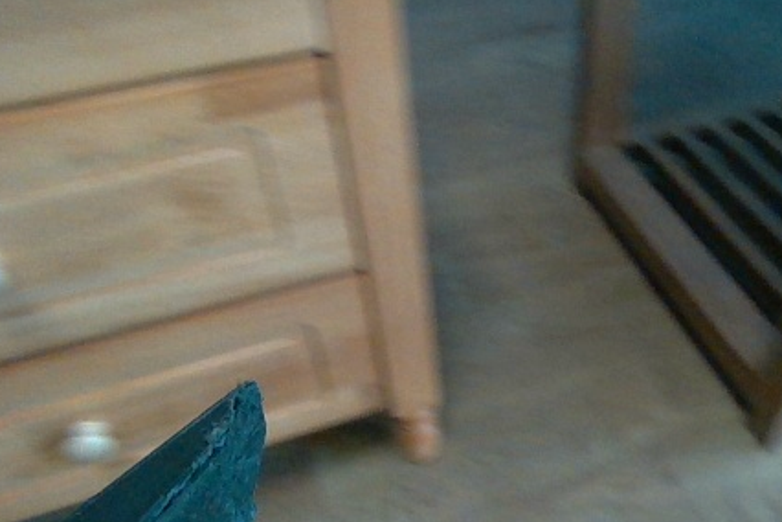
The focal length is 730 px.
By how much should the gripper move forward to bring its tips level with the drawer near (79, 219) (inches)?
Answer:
9.4
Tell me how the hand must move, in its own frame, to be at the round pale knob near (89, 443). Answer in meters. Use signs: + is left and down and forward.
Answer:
(0.253, 0.261, 0.244)
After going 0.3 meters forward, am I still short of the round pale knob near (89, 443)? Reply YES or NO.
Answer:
NO
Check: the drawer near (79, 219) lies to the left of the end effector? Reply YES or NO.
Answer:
YES
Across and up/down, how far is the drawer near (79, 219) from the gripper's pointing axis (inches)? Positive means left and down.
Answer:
(8.3, 4.0)
